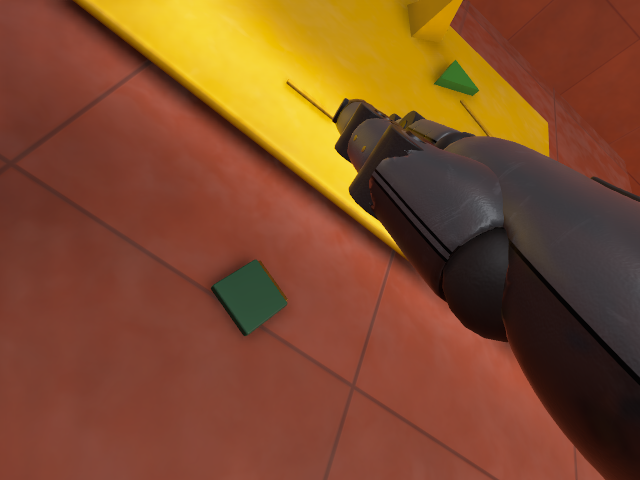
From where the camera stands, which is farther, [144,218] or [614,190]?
[144,218]

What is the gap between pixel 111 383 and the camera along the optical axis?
256mm

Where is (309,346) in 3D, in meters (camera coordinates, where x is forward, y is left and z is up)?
(0.342, 0.009, -0.088)

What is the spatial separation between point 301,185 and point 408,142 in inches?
12.21

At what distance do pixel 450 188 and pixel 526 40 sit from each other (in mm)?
1735

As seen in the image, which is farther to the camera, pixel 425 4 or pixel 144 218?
pixel 425 4

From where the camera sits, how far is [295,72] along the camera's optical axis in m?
0.459

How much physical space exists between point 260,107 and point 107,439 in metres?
0.301

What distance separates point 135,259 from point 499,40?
97.4 cm

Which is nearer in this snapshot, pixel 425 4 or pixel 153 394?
pixel 153 394

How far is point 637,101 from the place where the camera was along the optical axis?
1.525 metres

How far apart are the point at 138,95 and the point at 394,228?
0.328m

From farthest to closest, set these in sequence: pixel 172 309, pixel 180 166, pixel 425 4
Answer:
pixel 425 4, pixel 180 166, pixel 172 309

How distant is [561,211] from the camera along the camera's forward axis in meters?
0.074

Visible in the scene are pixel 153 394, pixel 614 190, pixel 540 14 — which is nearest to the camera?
pixel 614 190

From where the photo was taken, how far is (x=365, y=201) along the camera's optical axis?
11.8cm

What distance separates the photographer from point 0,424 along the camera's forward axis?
221 millimetres

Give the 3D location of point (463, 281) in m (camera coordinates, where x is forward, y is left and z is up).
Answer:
(0.084, -0.029, -0.008)

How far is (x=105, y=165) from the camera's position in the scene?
31.3 centimetres

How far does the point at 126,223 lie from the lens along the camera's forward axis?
0.303 m

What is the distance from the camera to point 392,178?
0.107 metres

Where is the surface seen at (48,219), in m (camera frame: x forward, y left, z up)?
(0.276, 0.180, 0.014)

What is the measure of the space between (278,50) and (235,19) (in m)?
0.053
